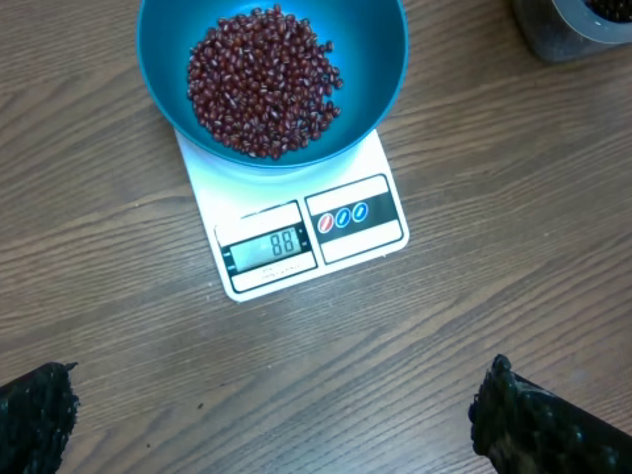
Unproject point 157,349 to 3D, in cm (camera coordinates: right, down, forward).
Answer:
(-12.4, 8.8, 32.6)

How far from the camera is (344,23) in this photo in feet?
1.040

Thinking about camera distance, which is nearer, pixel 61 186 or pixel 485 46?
pixel 61 186

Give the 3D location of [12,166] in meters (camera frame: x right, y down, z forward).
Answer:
(-0.246, -0.057, 0.326)

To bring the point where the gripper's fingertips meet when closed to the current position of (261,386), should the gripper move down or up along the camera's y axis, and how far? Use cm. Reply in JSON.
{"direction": "down", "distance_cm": 8.4}

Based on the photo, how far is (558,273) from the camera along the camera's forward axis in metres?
0.378

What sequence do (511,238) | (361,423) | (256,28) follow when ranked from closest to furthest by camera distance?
(256,28) < (361,423) < (511,238)

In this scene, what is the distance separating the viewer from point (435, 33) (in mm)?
389

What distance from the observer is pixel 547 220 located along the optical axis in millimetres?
382

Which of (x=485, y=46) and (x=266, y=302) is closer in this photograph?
(x=266, y=302)

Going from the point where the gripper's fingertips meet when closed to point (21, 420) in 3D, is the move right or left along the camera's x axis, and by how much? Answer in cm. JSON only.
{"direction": "left", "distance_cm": 4.6}

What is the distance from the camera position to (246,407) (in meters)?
0.330

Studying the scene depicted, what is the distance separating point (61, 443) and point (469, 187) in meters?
0.354

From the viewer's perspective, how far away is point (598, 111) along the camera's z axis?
1.317 ft

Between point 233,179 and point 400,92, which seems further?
point 400,92

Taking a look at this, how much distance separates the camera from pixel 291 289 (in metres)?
0.346

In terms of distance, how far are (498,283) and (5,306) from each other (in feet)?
1.306

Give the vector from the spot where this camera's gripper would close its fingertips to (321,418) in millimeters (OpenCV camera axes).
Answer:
(13, 109, 242)

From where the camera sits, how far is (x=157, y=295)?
1.084 feet

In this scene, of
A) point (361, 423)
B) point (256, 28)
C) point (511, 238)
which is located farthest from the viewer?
point (511, 238)

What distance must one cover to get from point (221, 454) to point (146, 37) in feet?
0.987

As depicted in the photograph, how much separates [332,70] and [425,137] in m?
0.104

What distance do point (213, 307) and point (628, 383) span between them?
0.351 metres

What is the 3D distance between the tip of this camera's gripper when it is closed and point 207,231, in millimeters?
243

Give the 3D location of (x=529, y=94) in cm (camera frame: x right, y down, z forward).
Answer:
(19.0, -12.7, 39.5)

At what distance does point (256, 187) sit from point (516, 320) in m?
0.242

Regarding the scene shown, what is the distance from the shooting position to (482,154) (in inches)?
15.02
